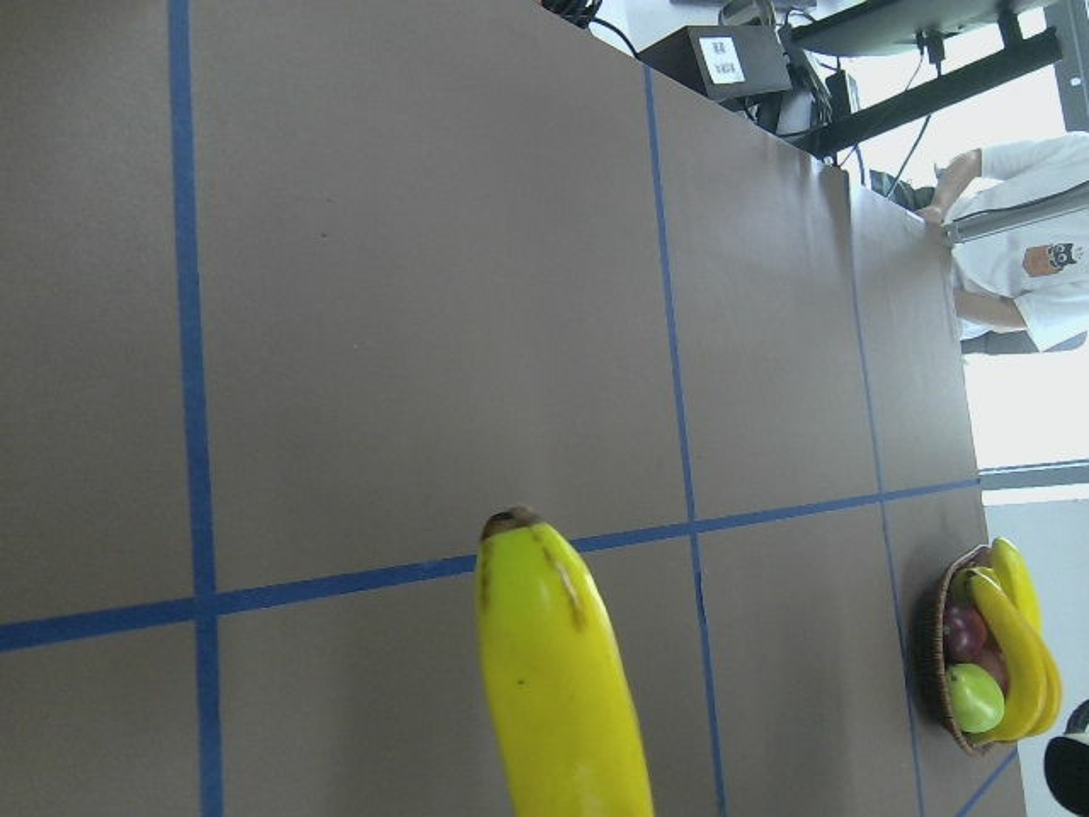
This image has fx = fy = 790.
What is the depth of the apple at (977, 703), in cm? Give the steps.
True span ≈ 7.6 cm
Opposite edges: (971, 663), (982, 731)
Span in the image = √((982 - 971)² + (731 - 663)²) = 69 px
Depth = focal length × true span / span in the image = 790 × 7.6 / 69 = 87.0 cm
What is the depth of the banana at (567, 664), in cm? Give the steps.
True span ≈ 3.5 cm
Opposite edges: (486, 684), (618, 653)
Span in the image = √((618 - 486)² + (684 - 653)²) = 136 px
Depth = focal length × true span / span in the image = 790 × 3.5 / 136 = 20.3 cm
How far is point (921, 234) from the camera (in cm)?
116.2
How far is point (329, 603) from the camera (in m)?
0.397
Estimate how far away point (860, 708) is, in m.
0.808
